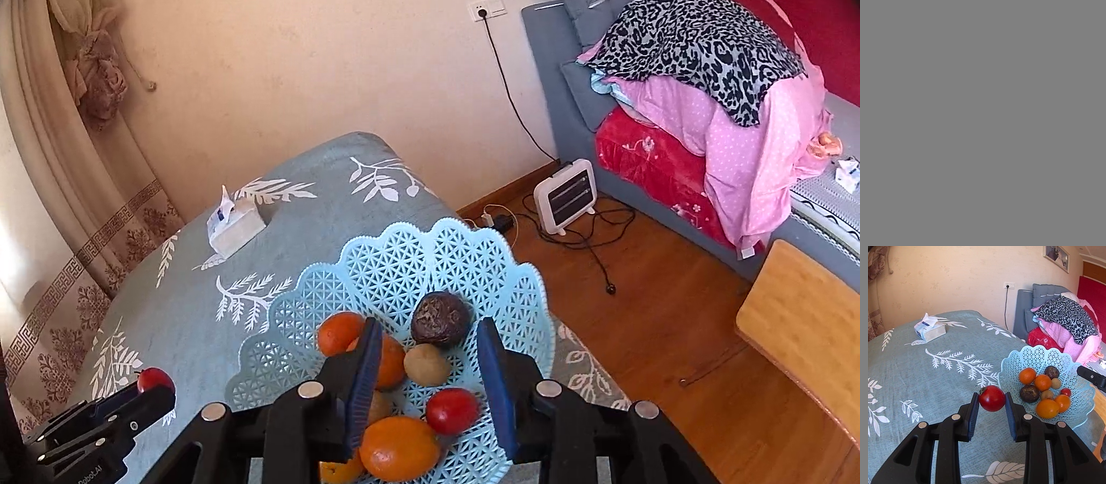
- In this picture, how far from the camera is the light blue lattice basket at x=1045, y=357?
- 26.7 centimeters
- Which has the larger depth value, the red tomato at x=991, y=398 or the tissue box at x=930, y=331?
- the tissue box
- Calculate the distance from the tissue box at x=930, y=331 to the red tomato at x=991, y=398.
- 35.7 centimeters
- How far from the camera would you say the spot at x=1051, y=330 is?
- 115.1 centimeters
